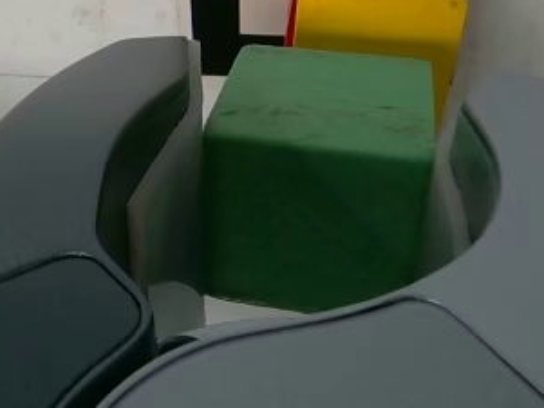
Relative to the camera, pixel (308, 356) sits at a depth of 6.4 cm.
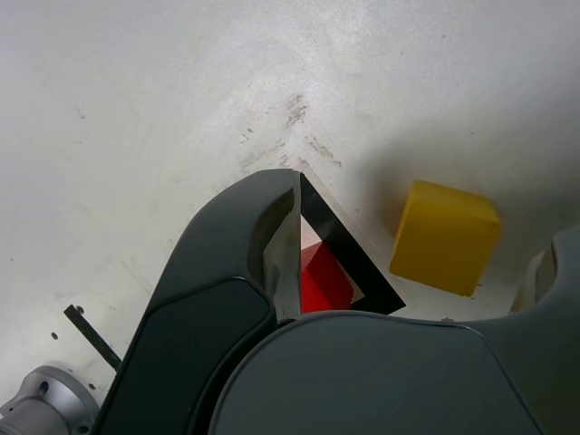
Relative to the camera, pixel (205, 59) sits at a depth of 21.1 cm.
